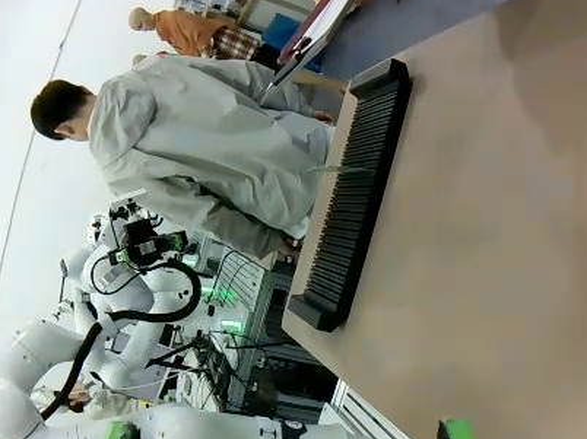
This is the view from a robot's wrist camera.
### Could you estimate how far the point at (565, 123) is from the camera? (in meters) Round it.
0.50 m.

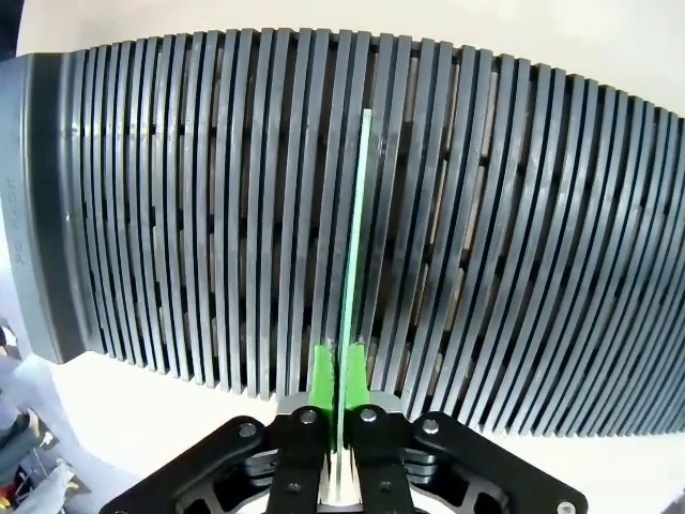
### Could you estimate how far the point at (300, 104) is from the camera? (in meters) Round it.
0.15 m.

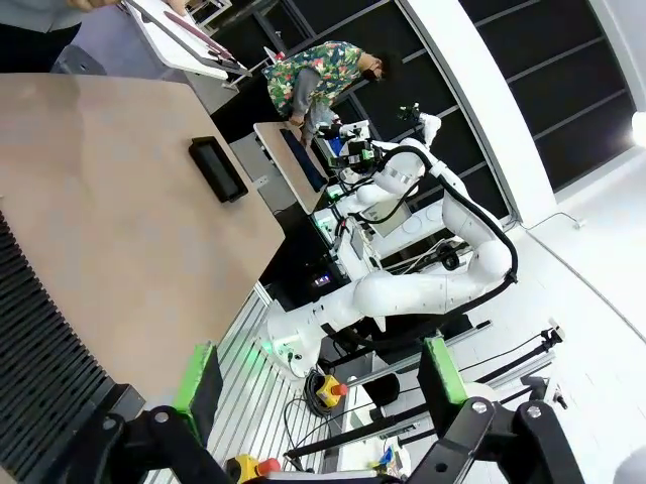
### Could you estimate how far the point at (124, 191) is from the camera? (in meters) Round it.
0.56 m.

